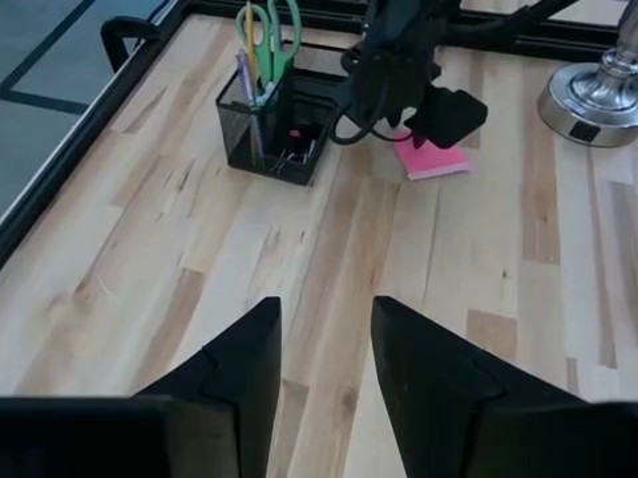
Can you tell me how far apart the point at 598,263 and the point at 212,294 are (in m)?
0.41

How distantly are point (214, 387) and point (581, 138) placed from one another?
637mm

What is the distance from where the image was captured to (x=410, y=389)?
8.2cm

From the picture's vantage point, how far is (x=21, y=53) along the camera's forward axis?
2062 millimetres

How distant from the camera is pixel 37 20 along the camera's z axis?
7.338 ft

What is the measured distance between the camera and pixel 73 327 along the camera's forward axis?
413 mm

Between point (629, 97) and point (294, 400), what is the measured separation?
552 mm

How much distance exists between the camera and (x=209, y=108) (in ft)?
1.97

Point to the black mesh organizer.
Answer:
(267, 126)

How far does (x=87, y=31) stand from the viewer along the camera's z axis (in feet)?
7.20

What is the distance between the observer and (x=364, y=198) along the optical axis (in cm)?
51.7

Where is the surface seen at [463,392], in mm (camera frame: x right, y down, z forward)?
(21, 22, 63)

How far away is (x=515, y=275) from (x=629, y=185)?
21.1 cm

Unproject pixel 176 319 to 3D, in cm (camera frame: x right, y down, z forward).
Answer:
(-14.4, 8.1, 42.3)

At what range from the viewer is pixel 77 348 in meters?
0.40

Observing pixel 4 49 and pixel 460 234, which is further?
pixel 4 49

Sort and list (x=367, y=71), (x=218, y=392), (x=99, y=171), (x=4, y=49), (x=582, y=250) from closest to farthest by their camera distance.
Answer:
1. (x=218, y=392)
2. (x=367, y=71)
3. (x=582, y=250)
4. (x=99, y=171)
5. (x=4, y=49)

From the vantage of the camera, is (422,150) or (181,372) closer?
(181,372)
